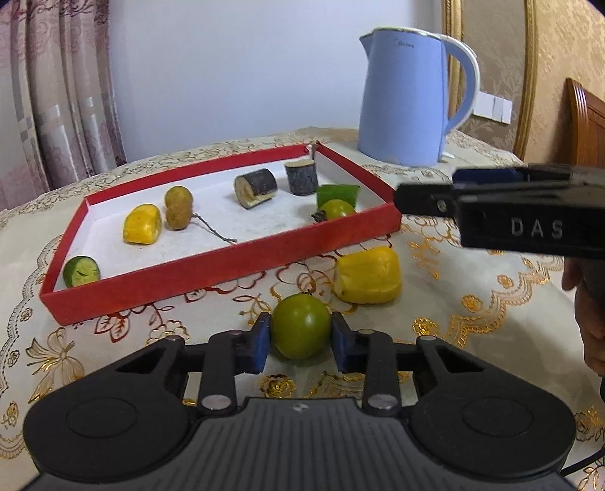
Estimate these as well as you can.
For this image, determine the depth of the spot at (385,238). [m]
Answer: ~0.249 m.
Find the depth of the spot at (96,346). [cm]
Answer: ~15.1 cm.
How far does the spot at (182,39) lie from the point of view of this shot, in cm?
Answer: ~79.2 cm.
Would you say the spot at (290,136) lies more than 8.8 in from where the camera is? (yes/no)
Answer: Yes.
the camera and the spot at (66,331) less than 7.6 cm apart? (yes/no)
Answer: No.
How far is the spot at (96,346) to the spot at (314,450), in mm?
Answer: ~180 mm.
